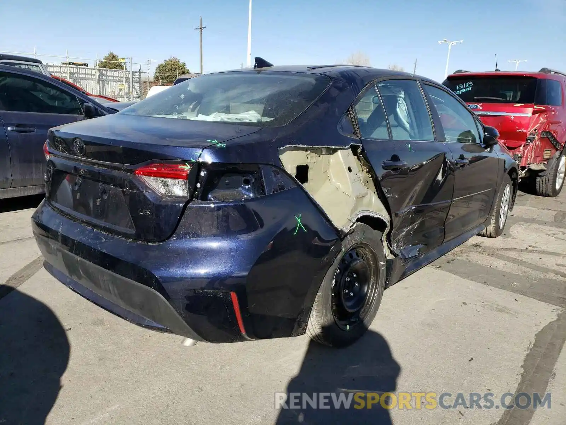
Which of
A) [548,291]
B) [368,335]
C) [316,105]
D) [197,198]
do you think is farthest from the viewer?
[548,291]

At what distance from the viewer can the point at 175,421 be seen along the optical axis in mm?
2145

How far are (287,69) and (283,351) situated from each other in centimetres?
185

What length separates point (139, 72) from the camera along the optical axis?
85.5 feet

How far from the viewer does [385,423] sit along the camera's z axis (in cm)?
222

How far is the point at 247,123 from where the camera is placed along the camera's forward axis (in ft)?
7.61

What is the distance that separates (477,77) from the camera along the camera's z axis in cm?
717

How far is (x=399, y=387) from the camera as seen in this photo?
8.16 feet

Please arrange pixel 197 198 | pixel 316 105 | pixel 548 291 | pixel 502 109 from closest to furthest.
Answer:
pixel 197 198 → pixel 316 105 → pixel 548 291 → pixel 502 109

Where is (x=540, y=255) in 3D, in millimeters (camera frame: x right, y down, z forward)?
(2707, 456, 4824)

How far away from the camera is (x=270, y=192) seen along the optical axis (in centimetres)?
211

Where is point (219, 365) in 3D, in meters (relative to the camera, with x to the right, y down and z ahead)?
(-0.36, 0.86, 2.60)

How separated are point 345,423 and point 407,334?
1000 mm

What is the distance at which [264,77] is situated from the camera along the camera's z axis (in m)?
3.05

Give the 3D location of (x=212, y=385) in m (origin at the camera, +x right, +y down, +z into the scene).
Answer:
(-0.37, 0.91, 2.42)

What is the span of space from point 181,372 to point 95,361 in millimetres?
494

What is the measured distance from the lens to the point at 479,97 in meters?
7.10

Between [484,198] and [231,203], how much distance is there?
3.20m

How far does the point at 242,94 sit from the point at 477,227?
2830 millimetres

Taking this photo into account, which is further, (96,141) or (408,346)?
(408,346)

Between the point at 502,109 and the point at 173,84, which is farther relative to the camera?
the point at 502,109

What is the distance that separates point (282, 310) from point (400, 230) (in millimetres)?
1262

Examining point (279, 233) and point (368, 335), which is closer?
point (279, 233)
